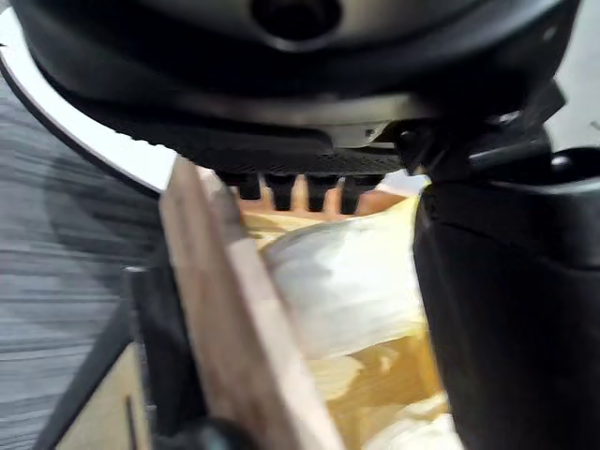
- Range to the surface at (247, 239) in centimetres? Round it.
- 12cm
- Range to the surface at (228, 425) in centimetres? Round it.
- 11cm
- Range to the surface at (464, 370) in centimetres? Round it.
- 7cm
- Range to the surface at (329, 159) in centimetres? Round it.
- 7cm
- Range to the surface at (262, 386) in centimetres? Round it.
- 10cm
